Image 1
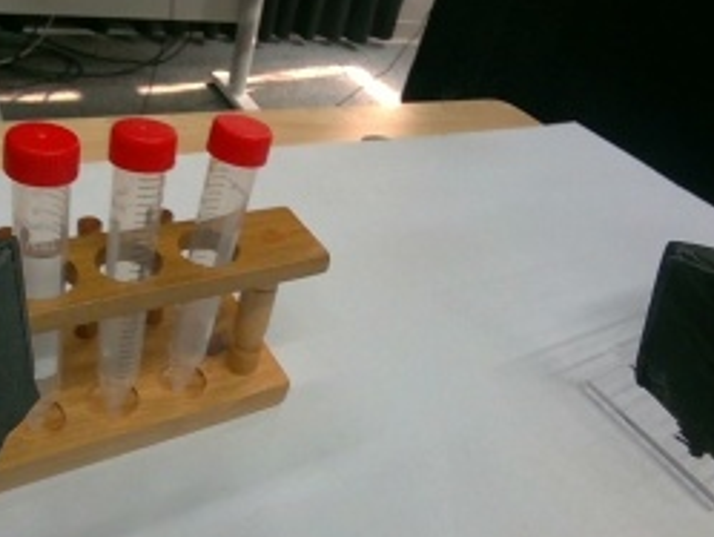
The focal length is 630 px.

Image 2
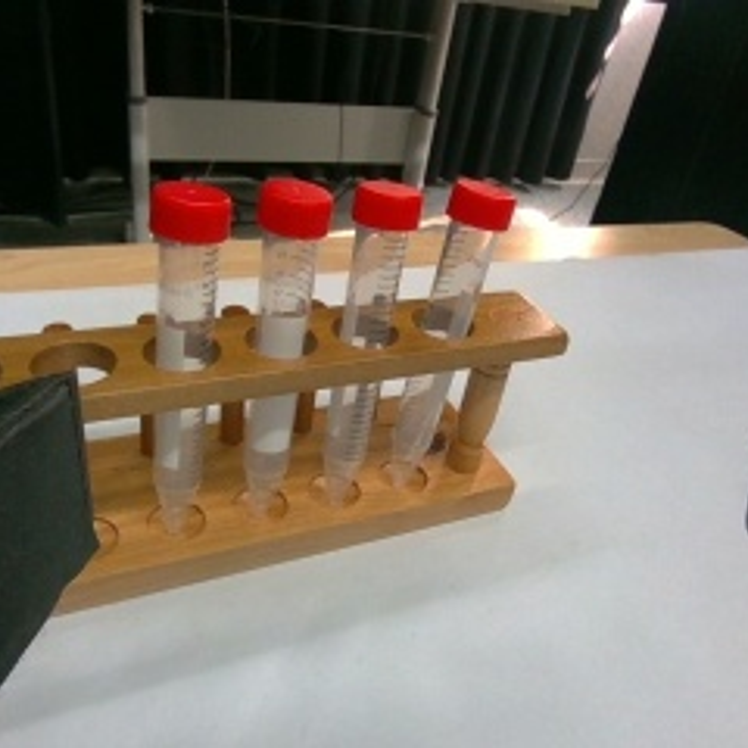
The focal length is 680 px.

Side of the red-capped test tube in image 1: left.
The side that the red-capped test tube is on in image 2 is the left.
